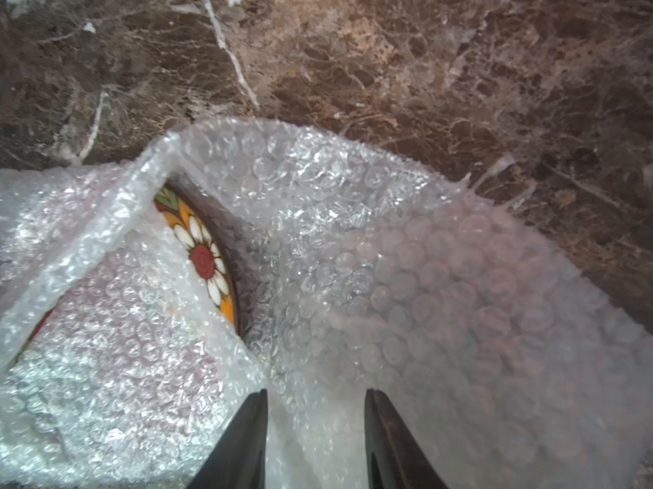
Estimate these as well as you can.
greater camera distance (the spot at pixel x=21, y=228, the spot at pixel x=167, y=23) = spot at pixel x=167, y=23
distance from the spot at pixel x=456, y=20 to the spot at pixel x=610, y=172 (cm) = 10
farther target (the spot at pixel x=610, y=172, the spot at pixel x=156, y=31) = spot at pixel x=156, y=31
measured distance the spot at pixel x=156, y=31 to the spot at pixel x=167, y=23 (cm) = 1
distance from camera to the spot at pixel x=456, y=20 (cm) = 14
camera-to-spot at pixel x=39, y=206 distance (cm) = 14
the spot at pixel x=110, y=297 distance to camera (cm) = 14
